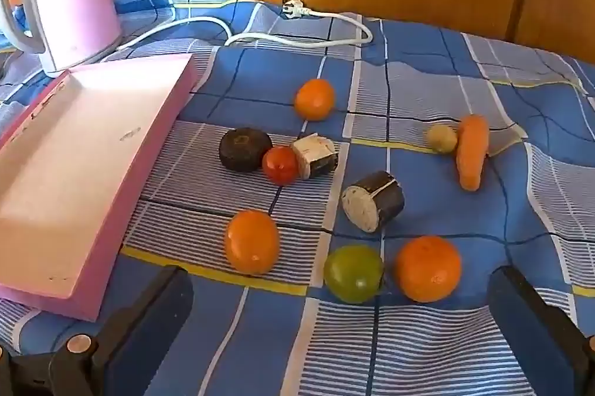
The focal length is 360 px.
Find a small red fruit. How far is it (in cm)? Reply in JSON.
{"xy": [281, 164], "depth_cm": 25.6}
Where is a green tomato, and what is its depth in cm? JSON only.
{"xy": [352, 268], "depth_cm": 18.7}
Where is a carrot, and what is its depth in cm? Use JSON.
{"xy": [472, 127], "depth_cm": 30.5}
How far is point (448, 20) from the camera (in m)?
0.548
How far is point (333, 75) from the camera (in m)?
0.391
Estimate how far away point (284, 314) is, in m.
0.185
